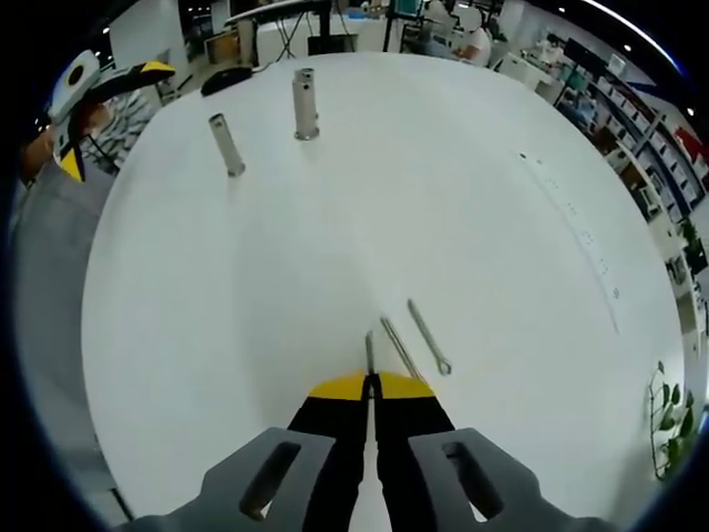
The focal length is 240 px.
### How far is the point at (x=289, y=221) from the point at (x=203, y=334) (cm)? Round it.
Around 10cm, point to point.

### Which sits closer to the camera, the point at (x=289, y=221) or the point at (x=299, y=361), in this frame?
the point at (x=299, y=361)

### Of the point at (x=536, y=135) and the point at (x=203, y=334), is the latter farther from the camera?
No.

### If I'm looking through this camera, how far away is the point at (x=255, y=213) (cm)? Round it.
The point at (x=255, y=213) sits about 17cm away.

